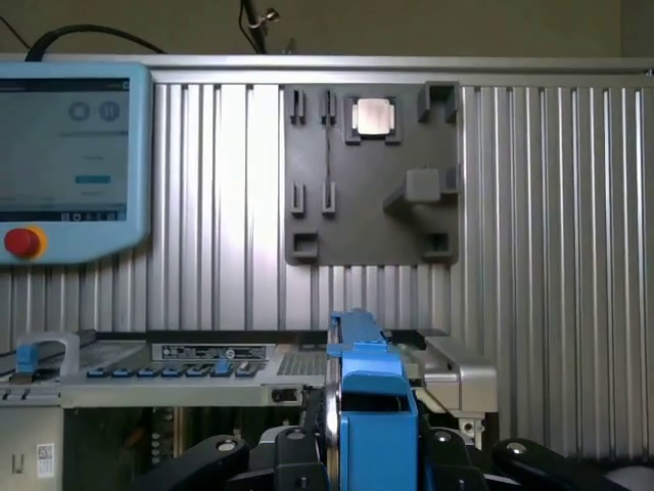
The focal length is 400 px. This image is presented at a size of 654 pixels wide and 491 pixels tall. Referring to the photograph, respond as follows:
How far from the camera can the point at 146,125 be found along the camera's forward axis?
450 mm

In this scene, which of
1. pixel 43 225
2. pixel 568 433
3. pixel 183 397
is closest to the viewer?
pixel 183 397

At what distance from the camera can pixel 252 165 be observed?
1.585ft

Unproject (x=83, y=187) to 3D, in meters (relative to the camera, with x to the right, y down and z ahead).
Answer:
(-0.271, -0.070, 0.445)

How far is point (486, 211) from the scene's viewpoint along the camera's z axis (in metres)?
0.486

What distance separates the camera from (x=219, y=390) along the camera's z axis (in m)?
0.308

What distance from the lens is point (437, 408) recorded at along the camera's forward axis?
32.5 centimetres

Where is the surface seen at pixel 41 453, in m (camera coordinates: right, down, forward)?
(-0.223, 0.159, 0.311)

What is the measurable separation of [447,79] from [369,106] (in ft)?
0.360

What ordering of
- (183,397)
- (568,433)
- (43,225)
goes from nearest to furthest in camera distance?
(183,397) < (43,225) < (568,433)

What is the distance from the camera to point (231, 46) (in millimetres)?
1323

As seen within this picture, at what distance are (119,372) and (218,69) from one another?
1.183ft

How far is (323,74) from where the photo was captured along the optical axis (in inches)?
19.16

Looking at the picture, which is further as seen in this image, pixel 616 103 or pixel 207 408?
pixel 616 103

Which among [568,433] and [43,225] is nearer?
[43,225]

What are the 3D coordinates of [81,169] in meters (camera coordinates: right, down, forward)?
(-0.274, -0.091, 0.446)

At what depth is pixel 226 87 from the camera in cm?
48.4

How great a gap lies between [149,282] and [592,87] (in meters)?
0.591

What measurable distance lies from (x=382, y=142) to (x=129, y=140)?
0.288 m

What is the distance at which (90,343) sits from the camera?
1.487 ft

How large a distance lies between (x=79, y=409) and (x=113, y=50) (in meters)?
1.366

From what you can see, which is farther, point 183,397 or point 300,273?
point 300,273

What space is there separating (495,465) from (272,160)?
0.432 metres
